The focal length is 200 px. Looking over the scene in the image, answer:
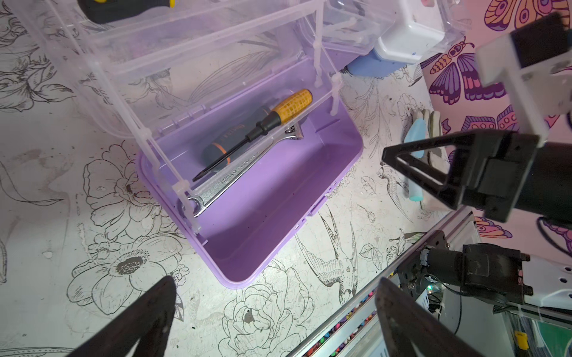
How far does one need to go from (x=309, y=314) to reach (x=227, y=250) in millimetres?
162

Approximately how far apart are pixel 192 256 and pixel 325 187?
0.618ft

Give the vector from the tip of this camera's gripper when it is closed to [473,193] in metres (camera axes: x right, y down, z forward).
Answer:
(0.173, -0.035, 0.080)

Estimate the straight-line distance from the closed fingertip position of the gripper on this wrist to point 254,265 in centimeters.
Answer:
13.1

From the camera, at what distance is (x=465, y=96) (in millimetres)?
551

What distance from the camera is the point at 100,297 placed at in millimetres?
198

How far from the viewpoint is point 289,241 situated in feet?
1.001

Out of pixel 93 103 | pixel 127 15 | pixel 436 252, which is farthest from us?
pixel 436 252

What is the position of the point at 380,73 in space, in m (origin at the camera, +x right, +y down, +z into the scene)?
(0.230, -0.211, 0.444)

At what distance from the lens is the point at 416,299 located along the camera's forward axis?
422 millimetres

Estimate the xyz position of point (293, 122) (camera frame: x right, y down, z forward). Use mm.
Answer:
(19, -60, 243)

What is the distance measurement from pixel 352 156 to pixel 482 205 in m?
0.160

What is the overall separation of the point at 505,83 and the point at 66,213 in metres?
0.414

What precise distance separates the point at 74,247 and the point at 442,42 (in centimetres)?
69.9

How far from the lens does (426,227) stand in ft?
1.592

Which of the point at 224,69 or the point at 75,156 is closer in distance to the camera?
the point at 75,156

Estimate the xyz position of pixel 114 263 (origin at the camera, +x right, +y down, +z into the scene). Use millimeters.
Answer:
(-168, 86, 207)

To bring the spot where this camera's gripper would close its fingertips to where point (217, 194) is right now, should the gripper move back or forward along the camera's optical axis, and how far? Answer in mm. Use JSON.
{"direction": "forward", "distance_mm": 169}

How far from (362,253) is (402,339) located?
32.1 centimetres

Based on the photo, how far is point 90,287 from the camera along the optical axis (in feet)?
0.643

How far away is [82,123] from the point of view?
8.32 inches

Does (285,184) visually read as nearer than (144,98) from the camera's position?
No

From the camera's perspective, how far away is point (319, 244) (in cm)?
33.0

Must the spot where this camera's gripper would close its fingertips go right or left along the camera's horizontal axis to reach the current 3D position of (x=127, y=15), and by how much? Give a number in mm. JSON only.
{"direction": "left", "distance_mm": 105}

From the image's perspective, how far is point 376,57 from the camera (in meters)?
0.374

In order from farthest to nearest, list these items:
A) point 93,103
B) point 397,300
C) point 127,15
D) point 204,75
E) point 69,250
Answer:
point 204,75 → point 93,103 → point 69,250 → point 127,15 → point 397,300

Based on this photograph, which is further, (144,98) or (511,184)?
(144,98)
